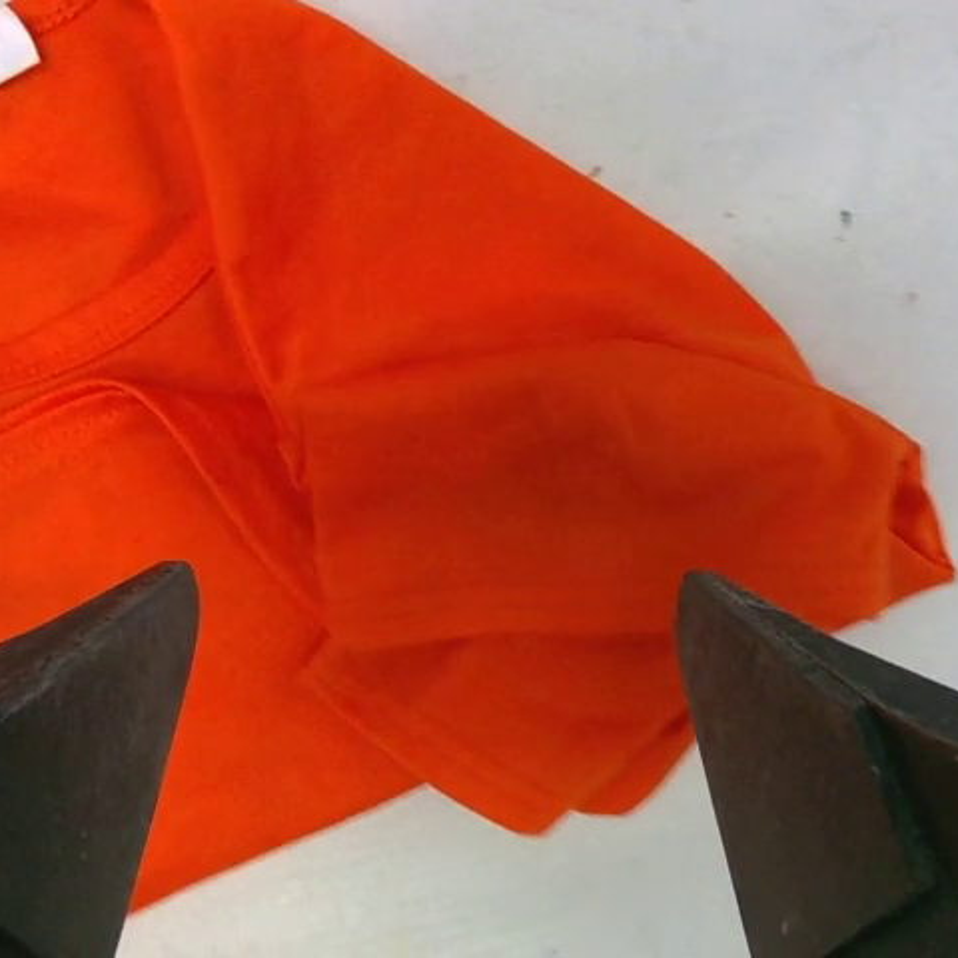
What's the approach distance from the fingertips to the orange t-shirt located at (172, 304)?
approximately 106 mm

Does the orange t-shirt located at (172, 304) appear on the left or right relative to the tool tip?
left

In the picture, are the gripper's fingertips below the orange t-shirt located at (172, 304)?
yes

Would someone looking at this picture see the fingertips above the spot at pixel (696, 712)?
yes

